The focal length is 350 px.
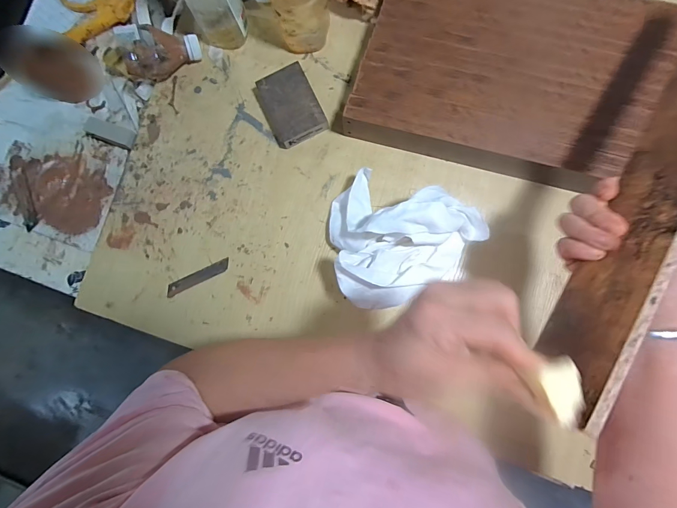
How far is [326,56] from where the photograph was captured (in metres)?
0.516

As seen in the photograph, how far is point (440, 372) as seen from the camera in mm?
222

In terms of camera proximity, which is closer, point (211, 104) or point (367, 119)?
point (367, 119)

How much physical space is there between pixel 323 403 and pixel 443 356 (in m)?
0.155

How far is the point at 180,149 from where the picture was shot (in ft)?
1.711

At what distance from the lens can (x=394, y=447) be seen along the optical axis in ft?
0.938

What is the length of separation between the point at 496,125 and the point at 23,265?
737mm

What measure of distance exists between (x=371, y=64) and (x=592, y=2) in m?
0.286

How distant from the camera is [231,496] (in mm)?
211

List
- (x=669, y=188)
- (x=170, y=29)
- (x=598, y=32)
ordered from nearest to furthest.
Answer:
(x=669, y=188)
(x=598, y=32)
(x=170, y=29)

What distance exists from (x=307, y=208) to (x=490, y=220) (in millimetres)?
262

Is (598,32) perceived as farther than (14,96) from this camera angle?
No

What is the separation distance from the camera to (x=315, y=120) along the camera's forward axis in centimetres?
48.4

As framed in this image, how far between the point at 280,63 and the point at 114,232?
14.14 inches

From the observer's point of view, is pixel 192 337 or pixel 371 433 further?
pixel 192 337

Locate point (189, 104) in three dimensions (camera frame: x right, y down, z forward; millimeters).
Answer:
(-227, -228, 528)

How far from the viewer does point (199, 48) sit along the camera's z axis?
504 millimetres

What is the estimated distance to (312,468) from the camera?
0.781 ft

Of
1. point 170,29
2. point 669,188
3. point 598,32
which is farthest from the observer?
point 170,29

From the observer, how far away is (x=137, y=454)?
24.2cm

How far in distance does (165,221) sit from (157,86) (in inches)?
8.19

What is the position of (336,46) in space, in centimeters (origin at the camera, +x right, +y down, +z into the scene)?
(-0.3, -31.0, 51.7)

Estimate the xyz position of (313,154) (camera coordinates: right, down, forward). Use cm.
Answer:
(-3.6, -14.5, 50.6)
